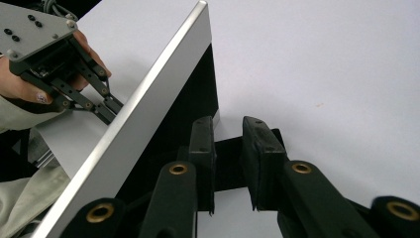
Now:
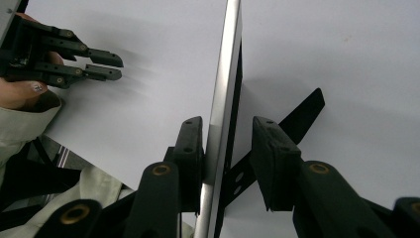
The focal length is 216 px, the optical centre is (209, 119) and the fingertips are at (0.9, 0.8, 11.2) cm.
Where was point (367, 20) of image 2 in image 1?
[339, 95]
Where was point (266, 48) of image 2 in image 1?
[250, 95]
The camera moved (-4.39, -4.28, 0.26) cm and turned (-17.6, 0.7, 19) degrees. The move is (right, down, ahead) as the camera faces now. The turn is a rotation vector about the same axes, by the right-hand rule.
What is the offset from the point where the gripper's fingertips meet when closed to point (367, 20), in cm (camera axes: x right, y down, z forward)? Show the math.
In image 1: (339, 95)
Lens distortion: small
With the camera's turn undone = (339, 95) rotated by (17.6, -0.7, -19) degrees = (323, -23)
Shift in x = 323 - 367 = -44 px
Pixels from centre = 323 - 209 = 114 px
Depth = (focal length * move right - pixels from centre * move ahead) / shift = (216 * (-4.39) - 114 * 0.26) / (-44) = (-948.24 - 29.64) / (-44) = -977.88 / (-44) = 22.2 cm
Right of the camera: about 16.5 cm
Down from the camera: about -10.3 cm
From the fingertips = (right, down, depth) - fingertips = (16.5, -10.3, 22.2) - (0.9, 0.8, 11.2) = (15.6, -11.1, 11.0) cm
Between the fingers? no
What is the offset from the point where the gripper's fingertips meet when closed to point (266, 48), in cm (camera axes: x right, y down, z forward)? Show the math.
In image 1: (250, 95)
Lens distortion: small
With the camera's turn undone = (250, 95) rotated by (17.6, -0.7, -19) degrees = (228, 11)
Shift in x = 228 - 266 = -38 px
Pixels from centre = 228 - 209 = 19 px
Depth = (focal length * move right - pixels from centre * move ahead) / shift = (216 * (-4.39) - 19 * 0.26) / (-38) = (-948.24 - 4.94) / (-38) = -953.18 / (-38) = 25.1 cm
Right of the camera: about 6.8 cm
Down from the camera: about -8.4 cm
From the fingertips = (right, down, depth) - fingertips = (6.8, -8.4, 25.1) - (0.9, 0.8, 11.2) = (5.9, -9.2, 13.9) cm
Between the fingers? no
